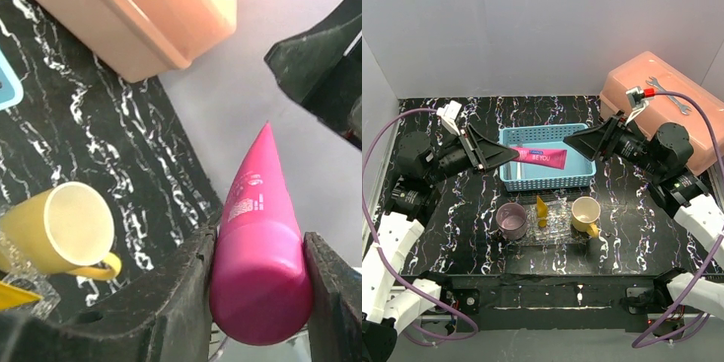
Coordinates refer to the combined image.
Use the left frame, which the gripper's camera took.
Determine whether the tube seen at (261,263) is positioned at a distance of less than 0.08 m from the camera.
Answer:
No
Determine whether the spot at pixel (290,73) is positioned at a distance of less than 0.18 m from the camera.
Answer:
No
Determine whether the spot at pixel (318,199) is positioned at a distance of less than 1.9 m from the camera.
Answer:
Yes
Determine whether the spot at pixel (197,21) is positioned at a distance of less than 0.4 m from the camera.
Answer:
No
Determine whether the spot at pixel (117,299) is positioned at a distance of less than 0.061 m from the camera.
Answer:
No
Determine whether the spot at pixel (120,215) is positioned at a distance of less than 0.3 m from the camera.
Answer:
No
